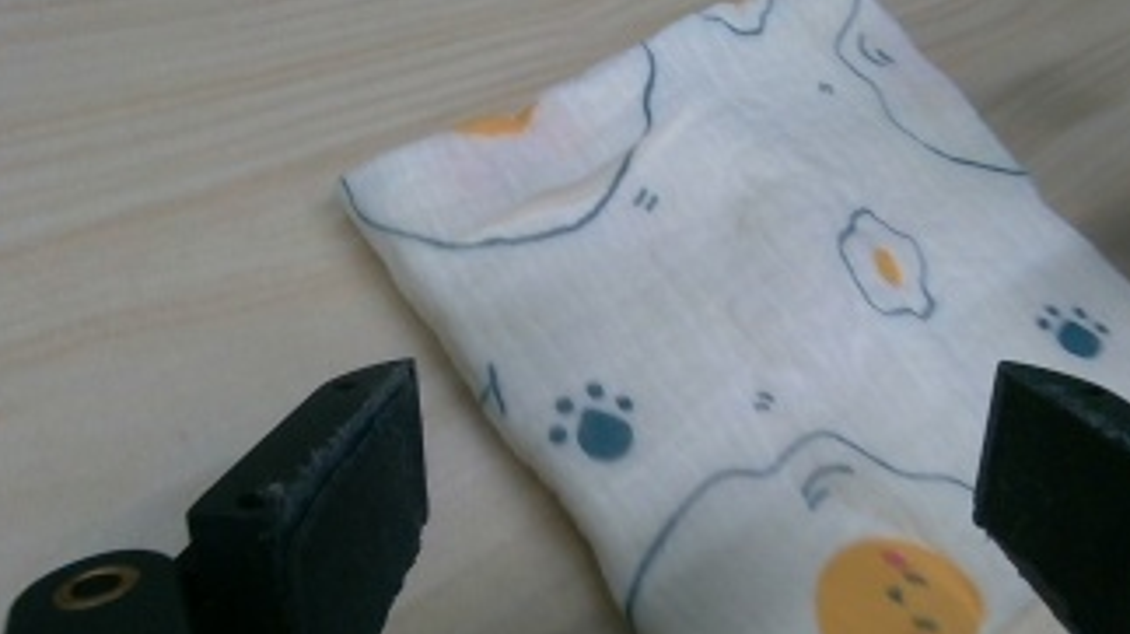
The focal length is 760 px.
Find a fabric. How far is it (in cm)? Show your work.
Location: (732, 260)
Opposite edges: (543, 99), (1021, 611)
Apparent size = √((1021 - 543)² + (611 - 99)²) = 700 px
Real size ≈ 14.0 cm
Distance from the camera = focal length × real size / apparent size = 760 × 14.0 / 700 = 15.2 cm
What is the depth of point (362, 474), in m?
0.077
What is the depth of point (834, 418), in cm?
14.8
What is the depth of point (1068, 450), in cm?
8.0
